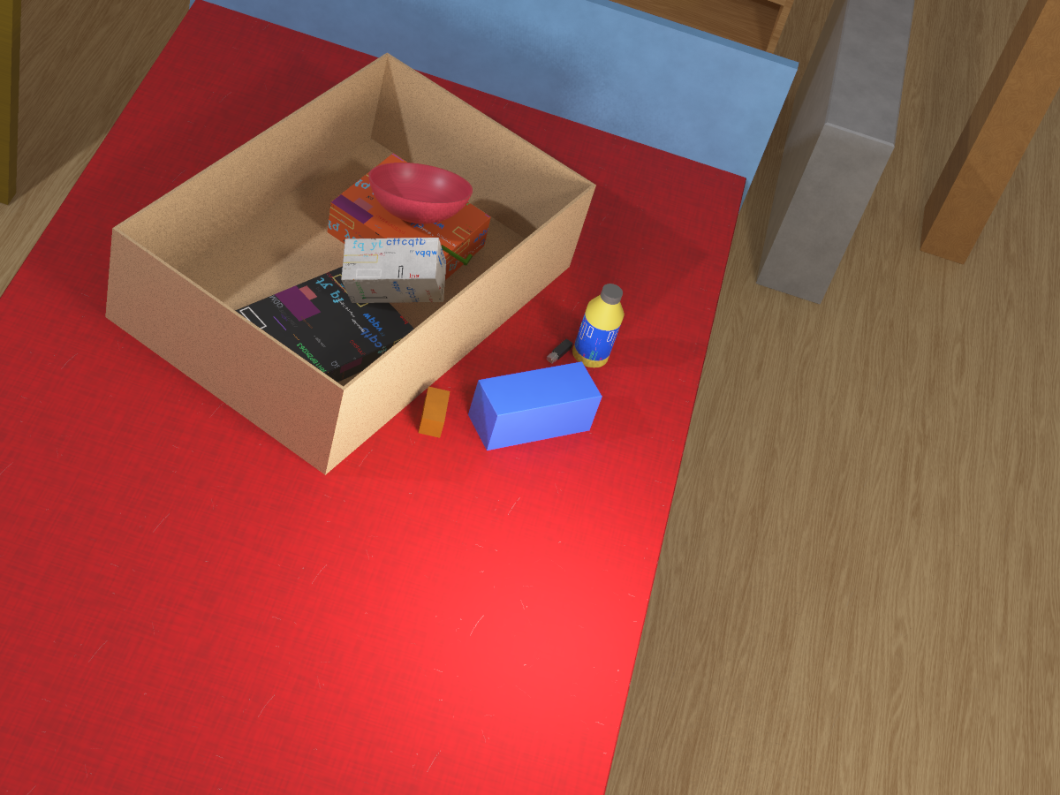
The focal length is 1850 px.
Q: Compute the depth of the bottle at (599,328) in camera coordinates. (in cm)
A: about 267 centimeters
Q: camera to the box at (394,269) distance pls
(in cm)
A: about 259 centimeters
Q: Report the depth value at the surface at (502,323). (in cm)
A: about 275 centimeters
